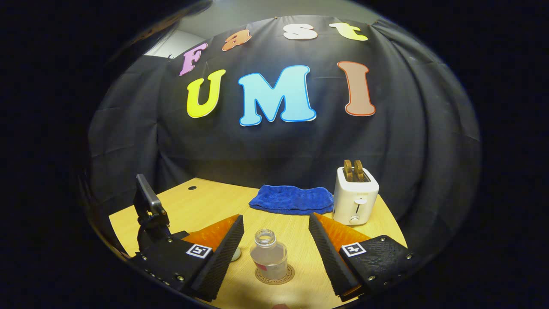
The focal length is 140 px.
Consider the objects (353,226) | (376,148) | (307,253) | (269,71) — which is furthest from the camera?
(269,71)

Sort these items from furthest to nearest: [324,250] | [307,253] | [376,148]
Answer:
[376,148]
[307,253]
[324,250]

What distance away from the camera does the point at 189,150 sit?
774 millimetres

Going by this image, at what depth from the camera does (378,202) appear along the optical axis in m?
0.41

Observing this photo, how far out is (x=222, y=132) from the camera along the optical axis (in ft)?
2.16

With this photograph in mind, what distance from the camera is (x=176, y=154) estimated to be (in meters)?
0.84

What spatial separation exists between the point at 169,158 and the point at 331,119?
1181 mm

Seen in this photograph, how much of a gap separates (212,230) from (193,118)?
0.83 meters

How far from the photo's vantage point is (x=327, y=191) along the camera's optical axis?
50.9cm

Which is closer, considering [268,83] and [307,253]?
[307,253]

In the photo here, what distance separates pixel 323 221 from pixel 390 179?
1.788ft

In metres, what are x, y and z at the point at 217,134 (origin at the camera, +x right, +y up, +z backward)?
(-0.312, 0.142, -0.672)

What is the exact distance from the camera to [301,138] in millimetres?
544

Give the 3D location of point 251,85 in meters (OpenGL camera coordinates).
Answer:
(-0.116, 0.387, -0.554)

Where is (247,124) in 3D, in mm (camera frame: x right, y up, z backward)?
(-132, 175, -607)

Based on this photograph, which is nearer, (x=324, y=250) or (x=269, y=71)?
(x=324, y=250)

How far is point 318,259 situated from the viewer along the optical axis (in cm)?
24.0

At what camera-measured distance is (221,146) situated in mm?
680

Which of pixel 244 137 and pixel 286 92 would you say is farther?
pixel 244 137

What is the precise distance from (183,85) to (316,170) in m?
1.07

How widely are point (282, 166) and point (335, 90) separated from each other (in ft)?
1.44

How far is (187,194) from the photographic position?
0.61 metres

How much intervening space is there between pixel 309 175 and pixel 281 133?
0.23m
